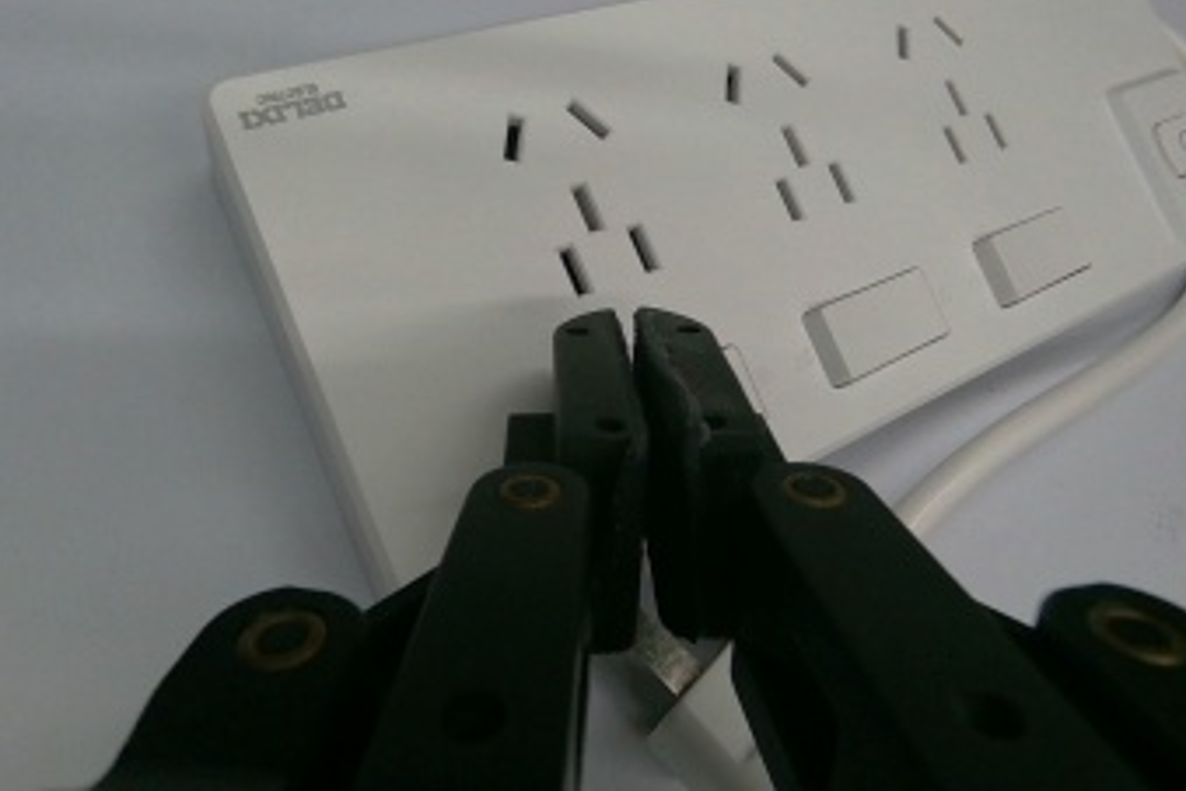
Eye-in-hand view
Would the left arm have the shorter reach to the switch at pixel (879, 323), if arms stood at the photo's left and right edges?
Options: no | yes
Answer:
no
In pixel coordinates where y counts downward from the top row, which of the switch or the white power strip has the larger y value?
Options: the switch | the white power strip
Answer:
the switch
